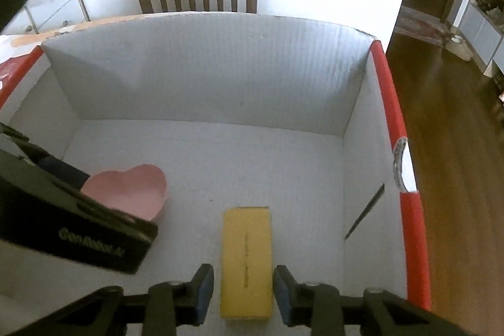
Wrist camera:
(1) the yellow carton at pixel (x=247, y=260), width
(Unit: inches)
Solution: 1.2 inches, roughly.
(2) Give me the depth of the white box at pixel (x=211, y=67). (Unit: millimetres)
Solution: 202 millimetres.
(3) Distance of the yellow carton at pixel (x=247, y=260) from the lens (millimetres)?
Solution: Approximately 163 millimetres.
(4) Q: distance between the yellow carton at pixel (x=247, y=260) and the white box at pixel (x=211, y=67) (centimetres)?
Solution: Roughly 14.5 centimetres in a straight line.
